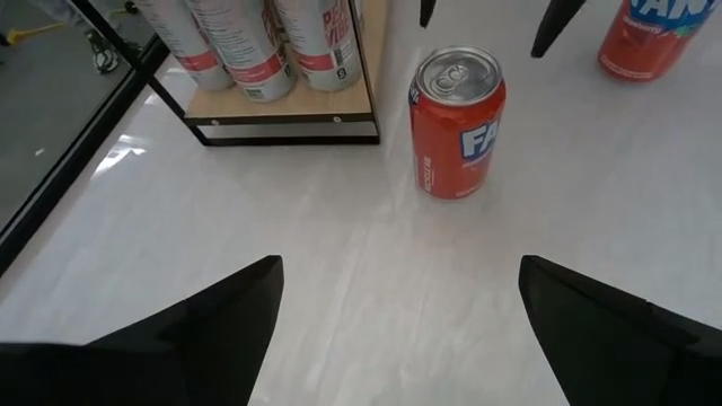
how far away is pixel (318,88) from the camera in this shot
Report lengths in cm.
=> Approx. 34.4 cm.
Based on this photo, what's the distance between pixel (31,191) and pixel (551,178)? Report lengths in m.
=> Approx. 0.541 m.
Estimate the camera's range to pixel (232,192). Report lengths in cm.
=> Approx. 37.2 cm.
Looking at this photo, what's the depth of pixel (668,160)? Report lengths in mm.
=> Approx. 311 mm.
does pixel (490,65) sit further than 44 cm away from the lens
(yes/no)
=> No.
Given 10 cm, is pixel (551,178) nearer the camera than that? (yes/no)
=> No.
